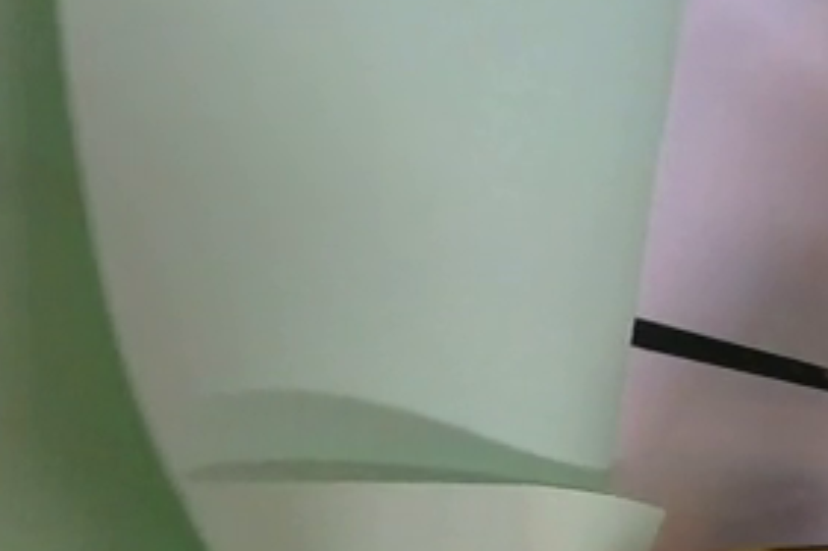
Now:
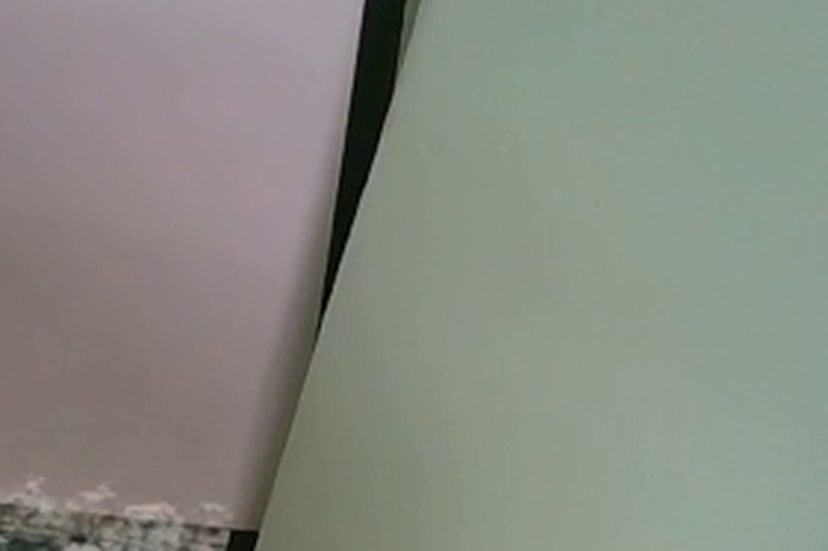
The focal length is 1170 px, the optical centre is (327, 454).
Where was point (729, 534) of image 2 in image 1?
[334, 184]
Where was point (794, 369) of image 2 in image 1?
[405, 14]
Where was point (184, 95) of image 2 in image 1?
out of view
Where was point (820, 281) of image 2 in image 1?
out of view
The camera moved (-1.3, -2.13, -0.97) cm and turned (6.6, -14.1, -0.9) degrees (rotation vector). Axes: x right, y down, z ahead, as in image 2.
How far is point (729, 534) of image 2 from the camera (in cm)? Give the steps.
Match in image 1: (334, 184)
Lens distortion: small
Without the rotation = (334, 184) rotated by (-6.6, 14.1, 0.9) degrees = (629, 320)
Parallax in y = 320 − 534 = -214 px
Pixels from centre = 320 − 454 = -134 px
Depth = (focal length × move down − pixels from centre × move ahead) / parallax = (1170 × (-2.13) − (-134) × (-0.97)) / (-214) = (-2492.1 − 129.98) / (-214) = -2622.08 / (-214) = 12.3 cm
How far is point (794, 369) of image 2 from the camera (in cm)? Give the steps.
Match in image 1: (405, 14)
Lens distortion: small
Without the rotation = (405, 14) rotated by (-6.6, 14.1, 0.9) degrees = (703, 149)
Parallax in y = 149 − 369 = -220 px
Pixels from centre = 149 − 454 = -305 px
Depth = (focal length × move down − pixels from centre × move ahead) / parallax = (1170 × (-2.13) − (-305) × (-0.97)) / (-220) = (-2492.1 − 295.85) / (-220) = -2787.95 / (-220) = 12.7 cm
